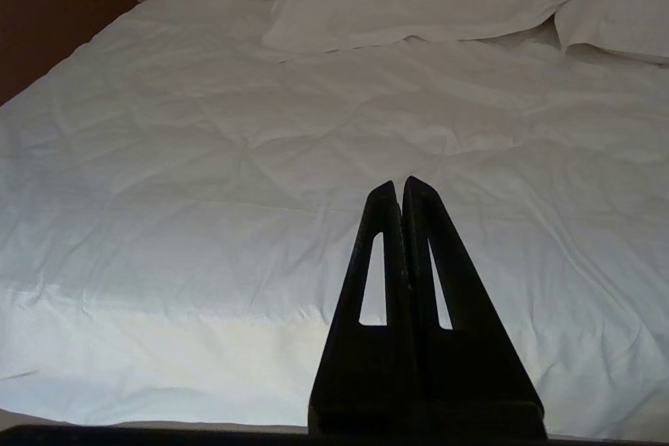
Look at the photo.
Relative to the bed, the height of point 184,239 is 0.0 cm.
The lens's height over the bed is 39.5 cm.
